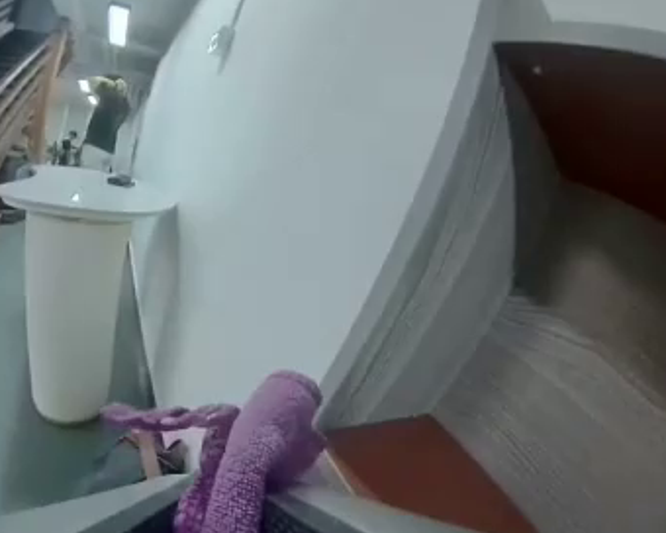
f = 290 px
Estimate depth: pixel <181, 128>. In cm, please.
around 114.6 cm
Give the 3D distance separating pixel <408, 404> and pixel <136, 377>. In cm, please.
around 113.6 cm
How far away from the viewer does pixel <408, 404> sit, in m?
around 0.195 m
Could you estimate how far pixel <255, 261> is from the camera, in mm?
around 492 mm
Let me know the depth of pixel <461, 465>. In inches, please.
around 7.2 in
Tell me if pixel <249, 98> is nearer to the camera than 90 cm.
yes
